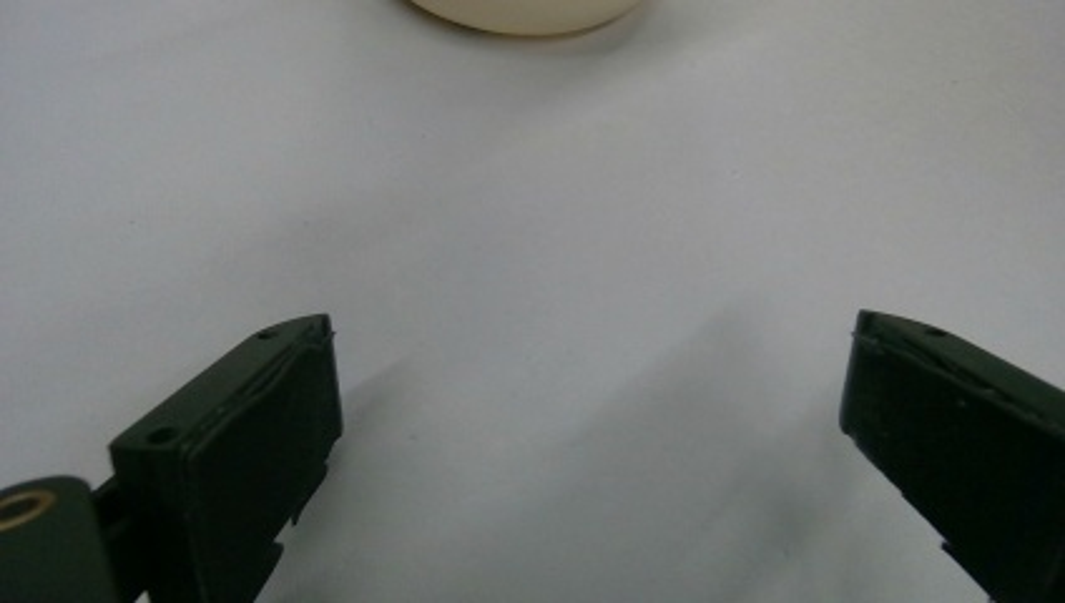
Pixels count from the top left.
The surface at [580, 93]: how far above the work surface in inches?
0.0 inches.

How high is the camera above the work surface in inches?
4.2 inches.

